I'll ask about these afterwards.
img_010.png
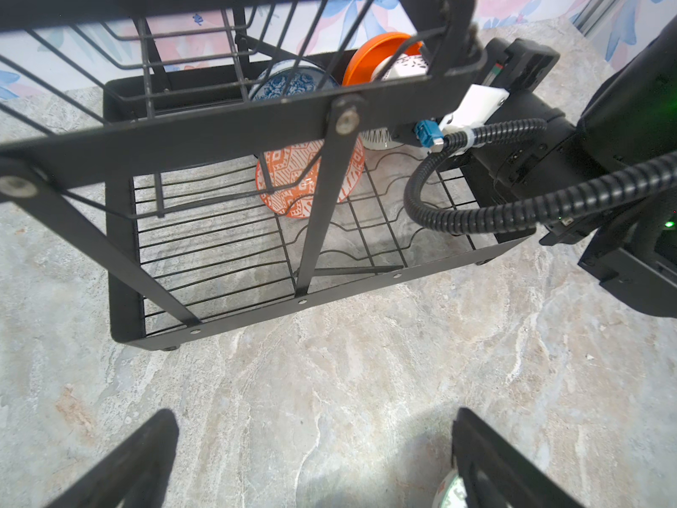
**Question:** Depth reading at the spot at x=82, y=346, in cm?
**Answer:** ~26.0 centimetres

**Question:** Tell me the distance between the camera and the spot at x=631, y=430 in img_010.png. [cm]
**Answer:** ~32.6 centimetres

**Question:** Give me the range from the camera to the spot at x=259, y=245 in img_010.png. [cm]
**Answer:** ~32.9 centimetres

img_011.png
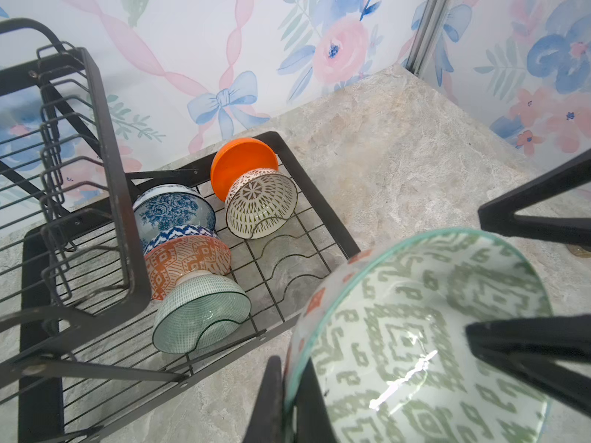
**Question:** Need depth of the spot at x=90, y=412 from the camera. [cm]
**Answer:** ~29.8 centimetres

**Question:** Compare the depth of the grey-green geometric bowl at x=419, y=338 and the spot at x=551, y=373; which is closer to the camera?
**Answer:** The spot at x=551, y=373

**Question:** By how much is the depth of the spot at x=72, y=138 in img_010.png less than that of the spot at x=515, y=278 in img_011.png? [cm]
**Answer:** 3.3 centimetres

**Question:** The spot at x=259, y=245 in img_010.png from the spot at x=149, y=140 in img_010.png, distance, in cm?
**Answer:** ~25.6 centimetres

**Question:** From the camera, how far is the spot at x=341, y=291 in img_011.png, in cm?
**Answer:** ~7.9 centimetres

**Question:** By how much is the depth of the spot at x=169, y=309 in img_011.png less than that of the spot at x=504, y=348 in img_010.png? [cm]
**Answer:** 8.9 centimetres

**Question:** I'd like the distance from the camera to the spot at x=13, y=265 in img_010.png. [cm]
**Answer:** ~27.6 centimetres

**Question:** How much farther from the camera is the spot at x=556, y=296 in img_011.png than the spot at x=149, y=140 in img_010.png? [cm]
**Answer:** 29.0 centimetres

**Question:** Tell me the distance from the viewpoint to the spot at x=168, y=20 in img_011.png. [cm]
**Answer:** ~35.6 centimetres

